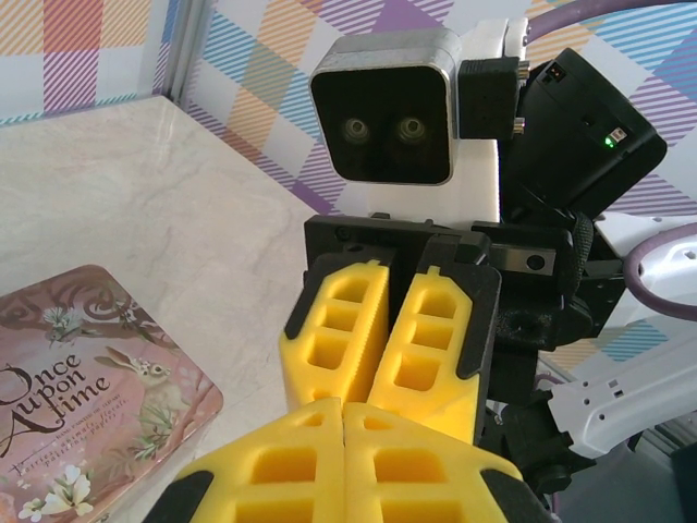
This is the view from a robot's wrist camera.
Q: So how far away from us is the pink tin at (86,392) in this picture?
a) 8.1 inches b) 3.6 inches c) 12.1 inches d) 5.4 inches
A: c) 12.1 inches
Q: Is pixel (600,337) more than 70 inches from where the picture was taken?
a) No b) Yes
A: a) No
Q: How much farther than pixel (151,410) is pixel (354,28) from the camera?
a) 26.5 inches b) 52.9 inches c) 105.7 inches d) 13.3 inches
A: d) 13.3 inches
